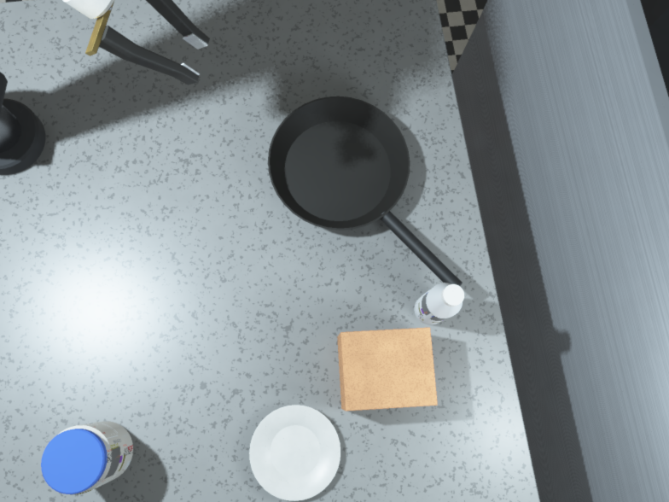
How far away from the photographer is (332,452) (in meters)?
0.914

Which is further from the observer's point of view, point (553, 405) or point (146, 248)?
point (553, 405)

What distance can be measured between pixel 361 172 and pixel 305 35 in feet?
0.944

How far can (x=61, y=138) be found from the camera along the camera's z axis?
3.339ft

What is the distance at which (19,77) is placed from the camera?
1039 millimetres

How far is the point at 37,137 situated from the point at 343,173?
1.697 ft

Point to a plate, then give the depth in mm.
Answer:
[294,452], 919 mm

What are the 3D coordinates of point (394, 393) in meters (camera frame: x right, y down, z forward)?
(0.088, 0.208, 0.863)

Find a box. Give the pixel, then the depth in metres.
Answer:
(386, 369), 0.871 metres

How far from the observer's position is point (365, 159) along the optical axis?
1036 mm

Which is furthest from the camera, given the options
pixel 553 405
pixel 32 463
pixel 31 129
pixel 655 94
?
pixel 553 405

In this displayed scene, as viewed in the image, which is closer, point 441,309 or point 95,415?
point 441,309

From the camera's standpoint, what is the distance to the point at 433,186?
1.036m

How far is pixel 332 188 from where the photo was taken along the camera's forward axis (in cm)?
102.1

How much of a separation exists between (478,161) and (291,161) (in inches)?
25.18

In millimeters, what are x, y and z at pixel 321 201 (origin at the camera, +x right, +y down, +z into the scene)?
(-23, -85, 1014)

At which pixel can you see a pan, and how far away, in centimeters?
[345, 170], 102.9 centimeters

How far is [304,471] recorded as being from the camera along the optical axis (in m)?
0.913

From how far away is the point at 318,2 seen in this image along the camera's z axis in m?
1.107

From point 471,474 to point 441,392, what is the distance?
0.133m

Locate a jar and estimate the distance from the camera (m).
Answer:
(86, 457), 0.782 m
